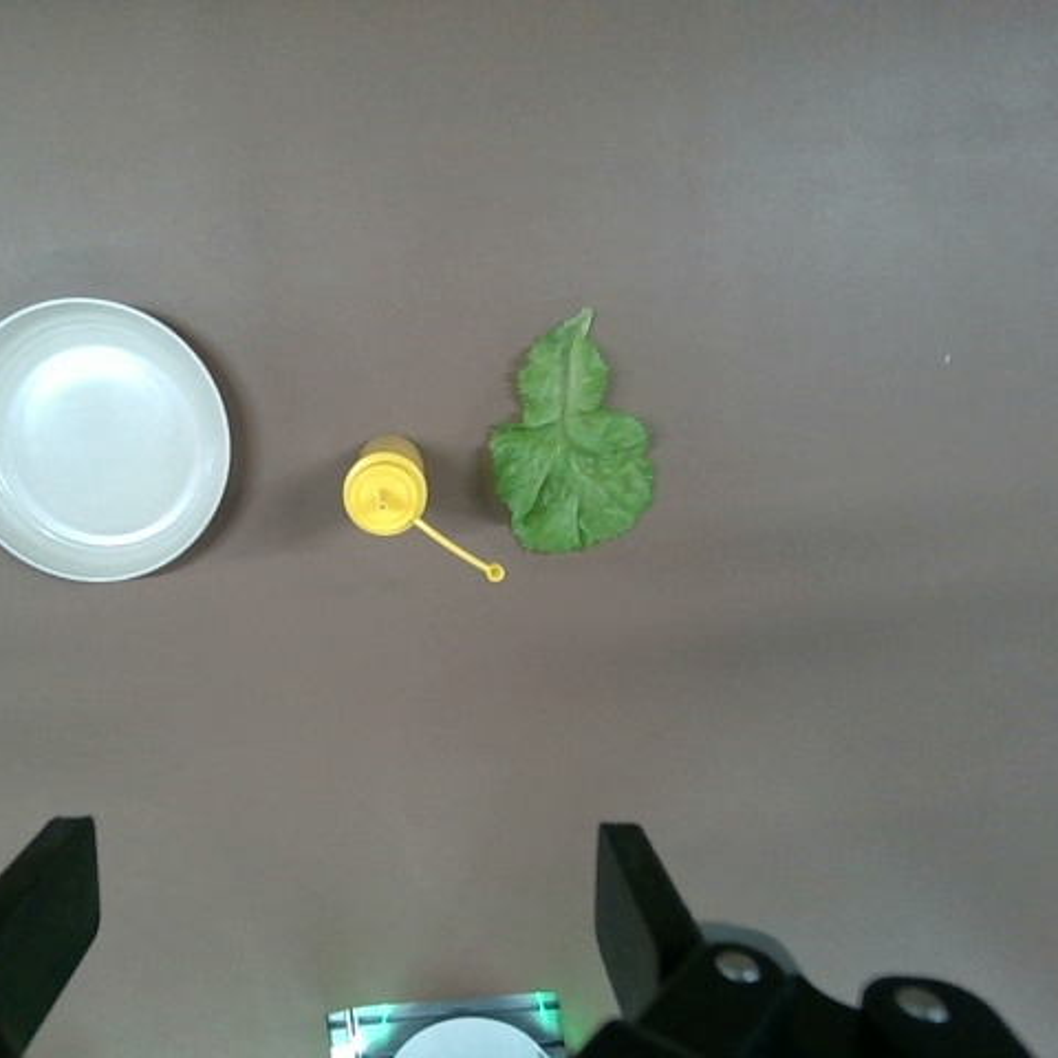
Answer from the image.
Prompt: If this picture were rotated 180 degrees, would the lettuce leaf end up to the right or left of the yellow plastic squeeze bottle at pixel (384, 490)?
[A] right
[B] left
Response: [B]

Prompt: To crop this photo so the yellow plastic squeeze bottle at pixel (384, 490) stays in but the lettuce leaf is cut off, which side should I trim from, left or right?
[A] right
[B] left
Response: [A]

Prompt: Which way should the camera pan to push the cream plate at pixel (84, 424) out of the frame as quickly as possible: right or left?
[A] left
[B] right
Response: [B]

